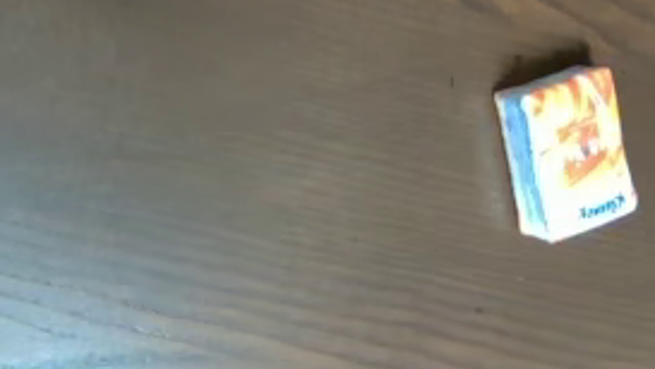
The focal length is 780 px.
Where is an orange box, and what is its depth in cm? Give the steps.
Position in the image: (560, 116)
Edges: (551, 77), (582, 230)
Span in pixels = sqrt((582 - 551)^2 + (230 - 77)^2) = 156 px
Actual span: about 7.4 cm
Depth = focal length * actual span / span in pixels = 780 * 7.4 / 156 = 37.0 cm
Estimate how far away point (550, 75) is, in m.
0.395
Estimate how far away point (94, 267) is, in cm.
33.0
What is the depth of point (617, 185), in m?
0.372
